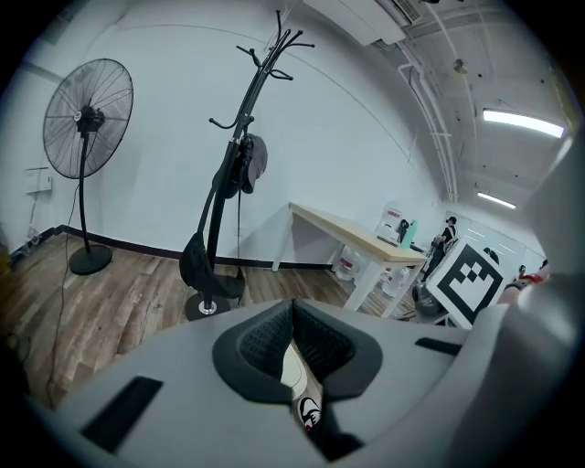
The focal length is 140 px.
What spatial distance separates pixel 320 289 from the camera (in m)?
1.499

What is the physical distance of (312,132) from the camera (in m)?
1.215

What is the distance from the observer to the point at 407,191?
2212mm

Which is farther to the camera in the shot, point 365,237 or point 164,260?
point 164,260

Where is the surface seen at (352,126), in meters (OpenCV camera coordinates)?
(0.716, -1.246, 1.345)

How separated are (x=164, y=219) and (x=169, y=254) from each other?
0.343 m

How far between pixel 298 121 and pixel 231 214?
1093 mm

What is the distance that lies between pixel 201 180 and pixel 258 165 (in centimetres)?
70.3

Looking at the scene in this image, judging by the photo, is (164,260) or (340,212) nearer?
(164,260)

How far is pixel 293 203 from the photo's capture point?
1353 millimetres

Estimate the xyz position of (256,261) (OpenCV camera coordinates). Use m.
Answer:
(-0.389, 0.332, 1.494)

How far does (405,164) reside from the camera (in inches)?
76.52

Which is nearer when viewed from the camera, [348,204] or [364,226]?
[348,204]

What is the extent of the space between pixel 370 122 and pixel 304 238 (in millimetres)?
1758

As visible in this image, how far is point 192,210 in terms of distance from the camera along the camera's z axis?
1.079 metres

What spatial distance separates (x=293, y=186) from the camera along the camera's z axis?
1358mm

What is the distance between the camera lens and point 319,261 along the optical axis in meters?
1.888

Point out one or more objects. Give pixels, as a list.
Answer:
- shoe (309,410)
